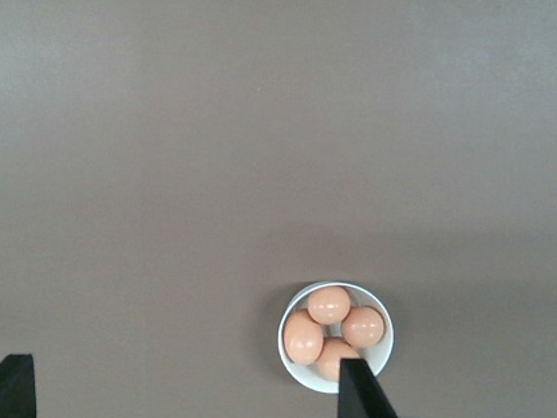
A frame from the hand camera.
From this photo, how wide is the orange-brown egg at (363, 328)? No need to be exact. 4 centimetres, roughly.
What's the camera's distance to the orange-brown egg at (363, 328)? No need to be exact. About 53 centimetres from the camera.
